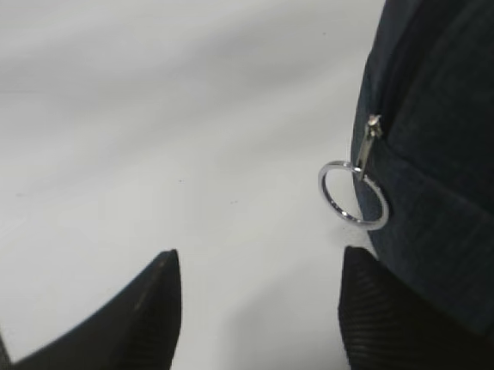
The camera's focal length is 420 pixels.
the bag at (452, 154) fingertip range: 0.061 m
